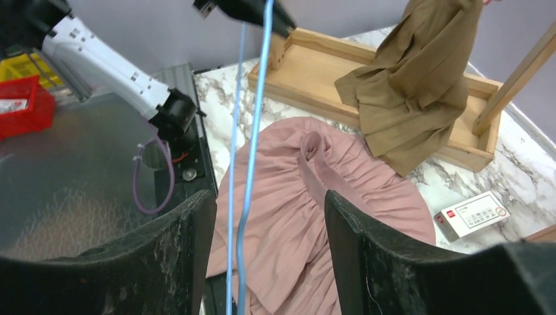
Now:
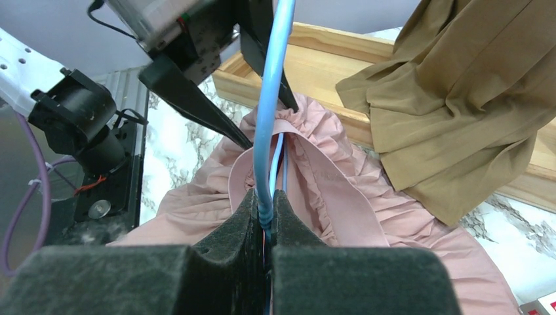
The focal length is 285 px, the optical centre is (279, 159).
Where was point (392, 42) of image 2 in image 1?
[374, 50]
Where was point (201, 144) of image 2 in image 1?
[245, 128]
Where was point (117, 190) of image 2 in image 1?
[195, 162]
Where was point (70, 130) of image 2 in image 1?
[176, 126]
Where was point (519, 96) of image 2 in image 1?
[443, 103]
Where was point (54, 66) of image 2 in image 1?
[164, 88]
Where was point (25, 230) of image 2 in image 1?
[143, 189]
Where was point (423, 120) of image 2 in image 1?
[391, 113]
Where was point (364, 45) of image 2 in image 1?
[354, 50]
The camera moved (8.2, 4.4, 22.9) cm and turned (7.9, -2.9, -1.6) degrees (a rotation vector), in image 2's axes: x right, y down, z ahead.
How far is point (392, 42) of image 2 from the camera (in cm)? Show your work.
Match in image 1: (374, 50)
Lens distortion: small
With the camera's turn undone = (374, 50) rotated by (-7.9, 2.9, 1.6) degrees = (388, 94)
Disparity in y = 94 - 42 = 52 px
Pixels from centre = 94 - 159 = -65 px
Depth = (focal length * move down - pixels from centre * move ahead) / disparity = (285 * 4.4 - (-65) * 22.9) / 52 = (1254 - (-1488.5)) / 52 = 2742.5 / 52 = 52.7 cm
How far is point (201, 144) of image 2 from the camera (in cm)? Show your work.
Match in image 1: (245, 128)
Lens distortion: small
With the camera's turn undone = (245, 128) rotated by (-7.9, 2.9, 1.6) degrees = (260, 167)
Disparity in x = 260 - 201 = 59 px
Pixels from centre = 260 - 279 = -19 px
Depth = (focal length * move right - pixels from centre * move ahead) / disparity = (285 * 8.2 - (-19) * 22.9) / 59 = (2337 - (-435.1)) / 59 = 2772.1 / 59 = 47.0 cm
